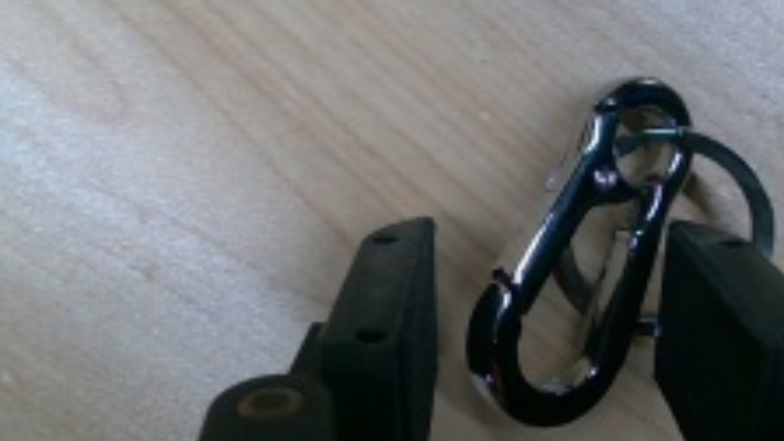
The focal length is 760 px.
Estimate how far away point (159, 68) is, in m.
0.103
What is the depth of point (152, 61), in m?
0.103
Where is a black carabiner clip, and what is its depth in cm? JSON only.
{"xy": [624, 173], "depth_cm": 9.4}
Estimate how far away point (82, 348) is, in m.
0.108
